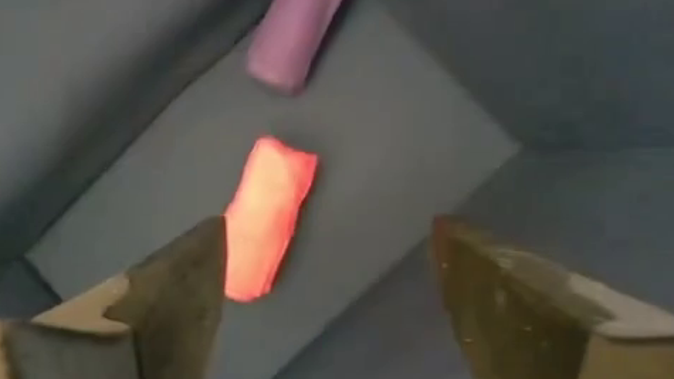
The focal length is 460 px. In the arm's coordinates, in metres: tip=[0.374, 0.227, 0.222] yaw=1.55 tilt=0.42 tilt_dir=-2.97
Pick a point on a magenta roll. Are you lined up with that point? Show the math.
Magenta roll: pixel (305, 3)
Spot straight below the gripper: (334, 203)
Offset right in the picture ≈ -0.017 m
Offset up in the picture ≈ 0.129 m
Picture right, in the arm's axes = (cos(yaw), sin(yaw)) = (cos(1.55), sin(1.55)) = (0.021, 1.000)
Picture up, in the arm's axes = (-sin(yaw), cos(yaw)) = (-1.000, 0.021)
Move = offset right × picture right + offset up × picture up = -0.017 × (0.021, 1.000) + 0.129 × (-1.000, 0.021) = (-0.129, -0.014) m
Target = tip + move = (0.374, 0.227) + (-0.129, -0.014) = (0.245, 0.213) m
Length of the move = √((-0.129)² + (-0.014)²) = 0.130 m
Lined up (within 0.02 m)? 0.130 ≥ 0.02, so no
